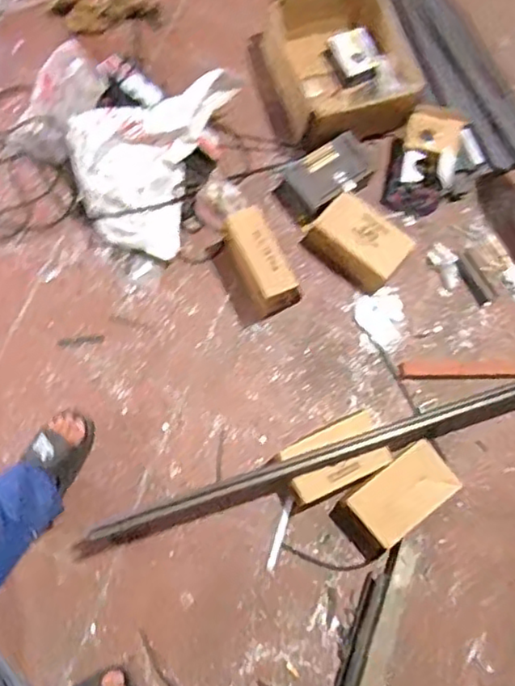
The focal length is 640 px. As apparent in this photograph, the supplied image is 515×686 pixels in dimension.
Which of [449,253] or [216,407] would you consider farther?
[449,253]

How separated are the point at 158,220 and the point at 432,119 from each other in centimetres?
66.0

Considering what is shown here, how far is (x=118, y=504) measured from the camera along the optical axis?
1.279m

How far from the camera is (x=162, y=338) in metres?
1.397

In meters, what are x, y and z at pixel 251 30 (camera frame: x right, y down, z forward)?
(-0.020, -0.773, 1.628)

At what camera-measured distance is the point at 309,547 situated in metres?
1.290

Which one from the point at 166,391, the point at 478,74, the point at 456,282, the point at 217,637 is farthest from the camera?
the point at 478,74

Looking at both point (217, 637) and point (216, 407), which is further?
point (216, 407)

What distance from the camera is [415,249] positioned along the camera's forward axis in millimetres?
1498

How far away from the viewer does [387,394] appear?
55.07 inches

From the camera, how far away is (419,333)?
1460 mm

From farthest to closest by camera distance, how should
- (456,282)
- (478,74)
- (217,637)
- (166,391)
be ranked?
(478,74), (456,282), (166,391), (217,637)

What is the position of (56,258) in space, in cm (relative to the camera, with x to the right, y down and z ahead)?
(-45.4, -19.0, 142.0)

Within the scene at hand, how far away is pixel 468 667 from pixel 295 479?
491 millimetres

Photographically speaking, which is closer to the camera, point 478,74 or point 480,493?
point 480,493

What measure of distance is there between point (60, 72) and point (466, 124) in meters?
0.955

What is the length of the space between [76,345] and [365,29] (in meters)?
1.007

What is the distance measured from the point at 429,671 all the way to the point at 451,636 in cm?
8.2

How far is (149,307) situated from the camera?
1.414 meters

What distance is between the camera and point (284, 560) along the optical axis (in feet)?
4.206

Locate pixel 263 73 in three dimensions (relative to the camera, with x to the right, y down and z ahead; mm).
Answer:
(8, -669, 1637)

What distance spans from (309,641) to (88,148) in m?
1.119

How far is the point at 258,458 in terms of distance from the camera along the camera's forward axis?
1318 mm
